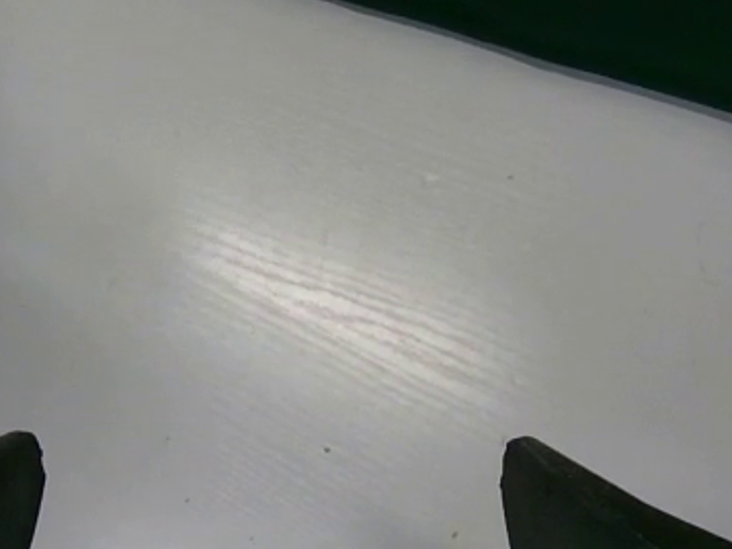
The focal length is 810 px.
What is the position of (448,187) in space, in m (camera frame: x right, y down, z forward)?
(0.032, -0.034, 0.333)

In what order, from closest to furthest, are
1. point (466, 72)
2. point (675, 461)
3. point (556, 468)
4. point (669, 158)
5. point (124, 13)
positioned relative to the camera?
point (556, 468), point (675, 461), point (669, 158), point (466, 72), point (124, 13)

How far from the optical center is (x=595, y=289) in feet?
1.026

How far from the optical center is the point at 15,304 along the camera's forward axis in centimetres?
36.8

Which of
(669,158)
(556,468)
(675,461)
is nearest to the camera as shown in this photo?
(556,468)

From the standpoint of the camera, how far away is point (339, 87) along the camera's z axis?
1.155 feet

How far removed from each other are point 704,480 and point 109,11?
1.078 feet

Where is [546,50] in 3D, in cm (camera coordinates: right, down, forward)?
(6.9, -8.6, 32.8)

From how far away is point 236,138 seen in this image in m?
0.358

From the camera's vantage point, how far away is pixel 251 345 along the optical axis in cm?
33.8

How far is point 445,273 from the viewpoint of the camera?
0.326 m

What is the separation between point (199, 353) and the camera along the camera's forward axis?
0.343 m

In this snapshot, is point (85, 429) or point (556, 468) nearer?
point (556, 468)

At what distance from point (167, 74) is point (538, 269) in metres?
0.189

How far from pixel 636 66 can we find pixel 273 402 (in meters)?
0.192

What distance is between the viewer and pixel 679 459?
0.965ft

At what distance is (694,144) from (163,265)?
22.0 centimetres

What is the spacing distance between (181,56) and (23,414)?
7.11 inches

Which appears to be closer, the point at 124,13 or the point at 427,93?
the point at 427,93

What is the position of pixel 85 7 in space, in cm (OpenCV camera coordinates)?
(-13.6, -12.9, 39.0)

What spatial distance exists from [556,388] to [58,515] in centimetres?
22.2

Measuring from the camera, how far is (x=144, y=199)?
1.191ft

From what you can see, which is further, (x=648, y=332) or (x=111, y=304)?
(x=111, y=304)
